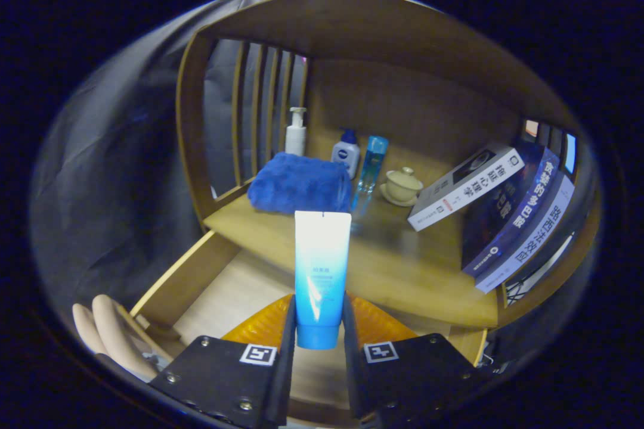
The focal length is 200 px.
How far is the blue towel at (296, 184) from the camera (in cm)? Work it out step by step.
Real size: about 15.3 cm
Opposite edges: (254, 179), (350, 191)
Apparent size = sqrt((350 - 254)^2 + (191 - 179)^2) = 97 px
Distance = focal length * real size / apparent size = 200 * 15.3 / 97 = 31.5 cm
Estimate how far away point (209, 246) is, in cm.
28.7
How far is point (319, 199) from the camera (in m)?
0.29
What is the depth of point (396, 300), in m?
0.21
